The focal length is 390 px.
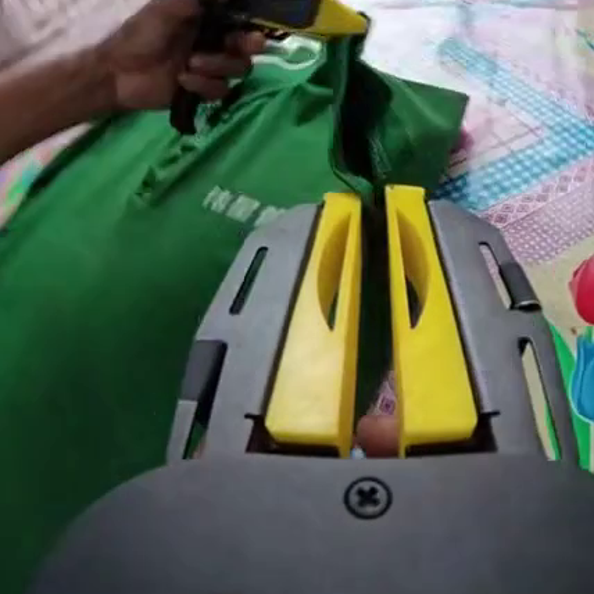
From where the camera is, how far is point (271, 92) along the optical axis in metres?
0.417

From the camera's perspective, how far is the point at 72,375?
36.7cm

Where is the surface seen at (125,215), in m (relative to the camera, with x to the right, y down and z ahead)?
(-0.201, -0.084, 0.432)

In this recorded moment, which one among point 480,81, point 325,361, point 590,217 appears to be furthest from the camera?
point 480,81

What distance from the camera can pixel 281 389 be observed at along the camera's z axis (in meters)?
0.074

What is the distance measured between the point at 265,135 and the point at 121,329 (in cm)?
24.5

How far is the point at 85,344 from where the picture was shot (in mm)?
375

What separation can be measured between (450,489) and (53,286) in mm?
496

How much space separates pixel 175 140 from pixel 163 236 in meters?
0.143

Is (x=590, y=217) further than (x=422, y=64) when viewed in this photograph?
No

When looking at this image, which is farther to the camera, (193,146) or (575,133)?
(193,146)

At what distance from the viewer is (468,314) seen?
0.076 m

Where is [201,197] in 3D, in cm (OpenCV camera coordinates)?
(-10.1, -9.8, 39.5)

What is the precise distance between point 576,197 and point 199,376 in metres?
0.303

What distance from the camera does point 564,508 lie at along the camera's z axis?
0.145 feet

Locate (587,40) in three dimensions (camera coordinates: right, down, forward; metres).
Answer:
(0.346, -0.296, 0.311)

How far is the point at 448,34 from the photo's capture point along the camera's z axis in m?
0.406

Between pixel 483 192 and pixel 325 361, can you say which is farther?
pixel 483 192

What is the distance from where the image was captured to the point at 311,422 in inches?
2.71

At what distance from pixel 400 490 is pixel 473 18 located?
582 millimetres

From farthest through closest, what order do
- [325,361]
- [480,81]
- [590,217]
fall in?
[480,81], [590,217], [325,361]

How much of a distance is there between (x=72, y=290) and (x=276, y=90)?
32.7cm

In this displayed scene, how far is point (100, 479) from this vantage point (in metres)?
0.306
